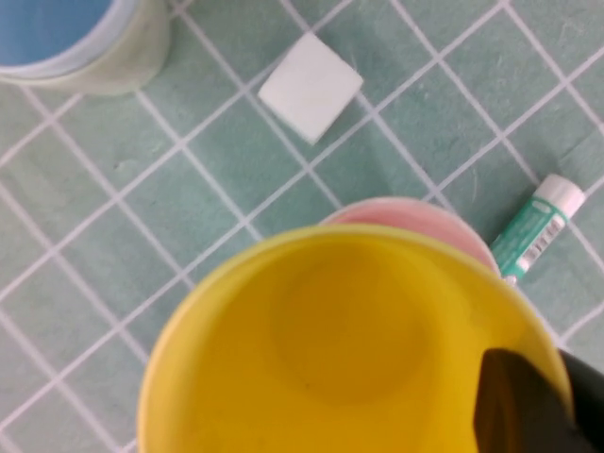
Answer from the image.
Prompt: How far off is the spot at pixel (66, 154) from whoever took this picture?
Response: 28.5 centimeters

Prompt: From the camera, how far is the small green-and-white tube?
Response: 27.8 centimeters

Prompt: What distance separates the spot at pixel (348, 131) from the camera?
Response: 29.0 centimeters

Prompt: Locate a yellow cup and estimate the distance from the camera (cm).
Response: (340, 350), 16.9 centimeters

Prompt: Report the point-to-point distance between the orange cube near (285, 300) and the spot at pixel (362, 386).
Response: I don't see an orange cube.

